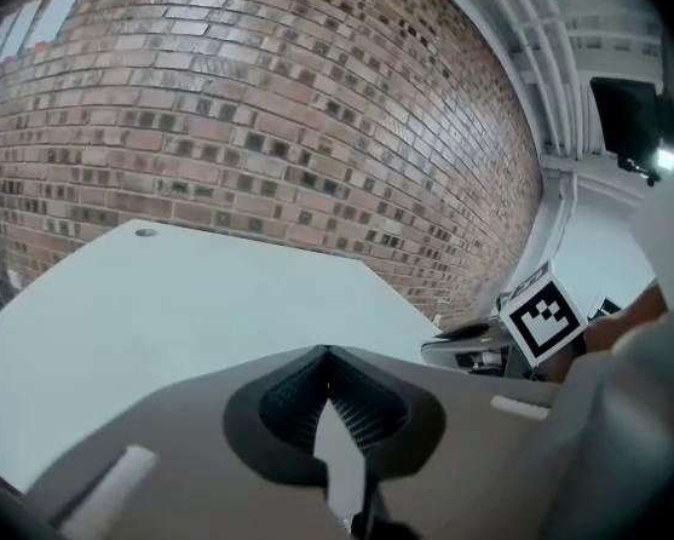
Question: From where this photo was taken, how far away is the surface at <404, 108>?
Answer: Roughly 0.518 m

Question: Between the surface at <272, 236> and the surface at <403, 241>, which is nearer the lens?
Answer: The surface at <272, 236>

Question: What is the distance between the camera and the surface at <318, 171>?
Answer: Roughly 0.520 m

Question: From the camera, how far is the surface at <436, 116>?
Answer: Roughly 0.584 m

Question: How far from the surface at <176, 316> is the surface at <403, 241>?
Answer: Roughly 0.837 m

Question: Which one is less deep in the scene, the surface at <176, 316> or the surface at <224, 193>?
Answer: The surface at <176, 316>

